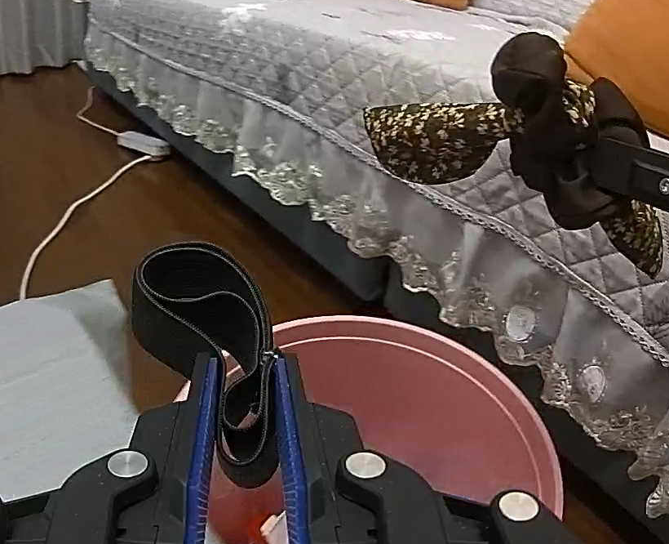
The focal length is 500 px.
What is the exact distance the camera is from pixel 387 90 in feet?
1.875

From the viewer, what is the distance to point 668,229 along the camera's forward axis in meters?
0.375

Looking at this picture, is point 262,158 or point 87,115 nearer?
point 262,158

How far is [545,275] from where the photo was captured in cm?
48.8

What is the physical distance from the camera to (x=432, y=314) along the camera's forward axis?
644 mm

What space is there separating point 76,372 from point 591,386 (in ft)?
1.541

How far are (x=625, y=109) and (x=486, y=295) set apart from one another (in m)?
0.416

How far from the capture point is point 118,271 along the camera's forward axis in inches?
31.68

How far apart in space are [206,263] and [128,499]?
0.263 ft

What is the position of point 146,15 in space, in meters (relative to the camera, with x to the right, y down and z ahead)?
(-0.412, -0.586, 0.981)

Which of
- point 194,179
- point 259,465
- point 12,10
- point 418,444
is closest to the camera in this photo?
point 259,465

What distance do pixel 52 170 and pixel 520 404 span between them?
1.149m

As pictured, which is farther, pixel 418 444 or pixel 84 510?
pixel 418 444

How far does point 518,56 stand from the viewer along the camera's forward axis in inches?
6.65

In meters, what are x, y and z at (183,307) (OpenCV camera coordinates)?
(-0.040, 0.010, 0.130)

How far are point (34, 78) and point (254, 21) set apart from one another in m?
1.483

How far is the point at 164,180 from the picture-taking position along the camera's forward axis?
1.074 meters

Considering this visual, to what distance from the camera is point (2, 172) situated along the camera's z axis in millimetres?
1033

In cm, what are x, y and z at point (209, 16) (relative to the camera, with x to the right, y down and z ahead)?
(-21.1, -45.6, 79.5)

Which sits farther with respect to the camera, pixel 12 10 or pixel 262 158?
pixel 12 10

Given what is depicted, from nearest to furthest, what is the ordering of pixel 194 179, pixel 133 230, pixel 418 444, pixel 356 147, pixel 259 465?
1. pixel 259 465
2. pixel 418 444
3. pixel 356 147
4. pixel 133 230
5. pixel 194 179

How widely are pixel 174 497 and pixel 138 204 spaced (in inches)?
39.72

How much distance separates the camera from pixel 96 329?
31.4cm
